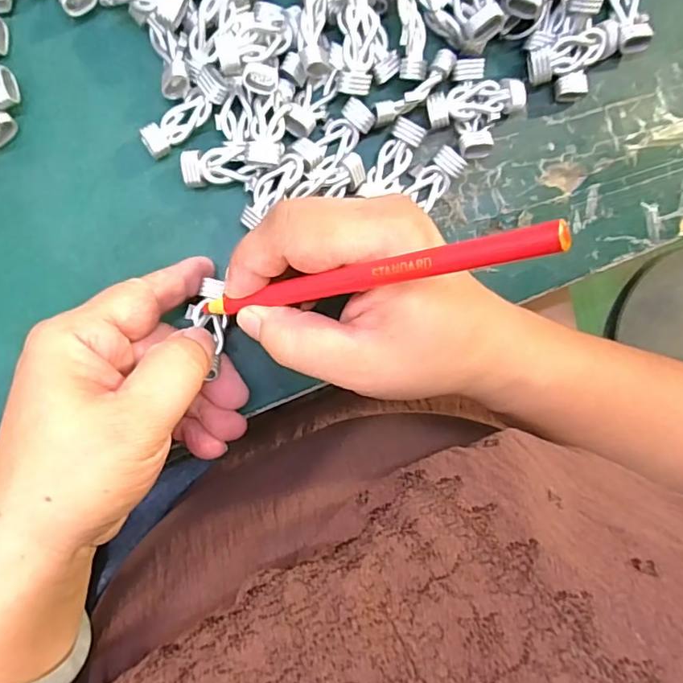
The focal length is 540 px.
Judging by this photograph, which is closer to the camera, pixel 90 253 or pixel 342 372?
pixel 342 372

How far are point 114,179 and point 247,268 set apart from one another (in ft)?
0.32

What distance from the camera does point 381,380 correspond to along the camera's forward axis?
19.7cm

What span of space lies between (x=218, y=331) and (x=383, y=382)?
7.6 centimetres

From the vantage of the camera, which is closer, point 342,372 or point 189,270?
point 342,372

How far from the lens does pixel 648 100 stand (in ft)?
0.90

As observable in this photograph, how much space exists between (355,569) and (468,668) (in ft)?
0.14

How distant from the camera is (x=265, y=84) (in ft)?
0.77

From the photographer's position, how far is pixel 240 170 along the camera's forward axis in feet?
0.79

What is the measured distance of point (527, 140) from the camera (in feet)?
0.88

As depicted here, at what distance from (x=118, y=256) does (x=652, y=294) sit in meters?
1.04

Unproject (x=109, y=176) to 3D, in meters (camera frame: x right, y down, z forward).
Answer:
(-0.106, -0.075, 0.241)

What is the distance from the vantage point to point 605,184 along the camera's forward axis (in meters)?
0.27

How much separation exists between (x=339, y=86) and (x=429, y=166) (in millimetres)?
54

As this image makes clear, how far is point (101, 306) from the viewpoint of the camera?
0.641 feet

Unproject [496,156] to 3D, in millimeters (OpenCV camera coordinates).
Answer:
(73, -88, 266)

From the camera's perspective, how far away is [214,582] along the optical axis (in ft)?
0.78

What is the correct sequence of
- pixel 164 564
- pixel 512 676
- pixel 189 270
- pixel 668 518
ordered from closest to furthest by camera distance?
pixel 512 676
pixel 668 518
pixel 189 270
pixel 164 564

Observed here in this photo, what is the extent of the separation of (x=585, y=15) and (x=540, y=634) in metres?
0.26

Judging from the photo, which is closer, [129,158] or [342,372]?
[342,372]

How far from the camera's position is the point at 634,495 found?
0.20 meters

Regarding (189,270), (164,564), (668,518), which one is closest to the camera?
(668,518)

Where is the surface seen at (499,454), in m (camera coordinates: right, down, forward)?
(0.058, 0.042, 0.203)
